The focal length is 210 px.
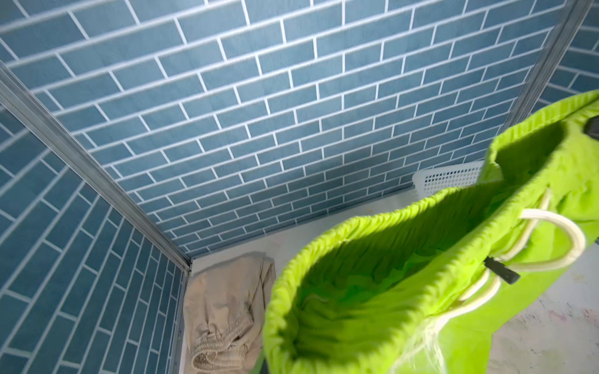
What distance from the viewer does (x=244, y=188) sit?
633mm

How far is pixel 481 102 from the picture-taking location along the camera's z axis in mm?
636

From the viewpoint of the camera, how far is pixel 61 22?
13.26 inches

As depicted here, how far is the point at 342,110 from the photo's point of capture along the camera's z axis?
0.549 m

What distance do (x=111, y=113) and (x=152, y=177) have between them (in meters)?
0.156

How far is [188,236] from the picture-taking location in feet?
2.294

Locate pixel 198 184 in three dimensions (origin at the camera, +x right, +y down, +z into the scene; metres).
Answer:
(-0.260, -0.047, 0.585)

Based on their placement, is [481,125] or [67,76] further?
[481,125]

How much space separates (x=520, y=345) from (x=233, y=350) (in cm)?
65.1

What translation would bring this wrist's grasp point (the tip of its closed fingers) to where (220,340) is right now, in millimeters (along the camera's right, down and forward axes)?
(-187, 290, 461)

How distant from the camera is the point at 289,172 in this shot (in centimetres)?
63.6

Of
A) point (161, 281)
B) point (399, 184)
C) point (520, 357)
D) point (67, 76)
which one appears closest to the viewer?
point (67, 76)

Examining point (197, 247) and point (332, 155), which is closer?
point (332, 155)

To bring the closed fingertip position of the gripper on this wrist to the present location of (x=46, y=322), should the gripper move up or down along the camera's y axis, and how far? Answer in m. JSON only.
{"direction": "down", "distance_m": 0.146}

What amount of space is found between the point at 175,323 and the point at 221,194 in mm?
424

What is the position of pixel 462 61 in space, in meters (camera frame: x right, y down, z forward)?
(0.438, -0.339, 0.539)

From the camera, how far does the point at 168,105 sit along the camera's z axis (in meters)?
0.444

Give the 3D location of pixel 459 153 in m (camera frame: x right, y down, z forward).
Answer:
(0.612, -0.169, 0.767)

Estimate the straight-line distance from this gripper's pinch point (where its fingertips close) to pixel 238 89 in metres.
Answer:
0.474

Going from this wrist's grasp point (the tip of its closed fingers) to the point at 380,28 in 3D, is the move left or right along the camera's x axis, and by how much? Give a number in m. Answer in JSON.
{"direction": "right", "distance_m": 0.189}

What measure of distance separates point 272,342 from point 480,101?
870mm

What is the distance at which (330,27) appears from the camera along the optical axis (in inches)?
16.78

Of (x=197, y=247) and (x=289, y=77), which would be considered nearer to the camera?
(x=289, y=77)

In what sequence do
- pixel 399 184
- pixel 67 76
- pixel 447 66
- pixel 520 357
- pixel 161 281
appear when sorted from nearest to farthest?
pixel 67 76 → pixel 520 357 → pixel 447 66 → pixel 161 281 → pixel 399 184

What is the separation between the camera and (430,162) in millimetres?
758

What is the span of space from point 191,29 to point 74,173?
407 mm

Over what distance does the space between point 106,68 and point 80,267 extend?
0.386m
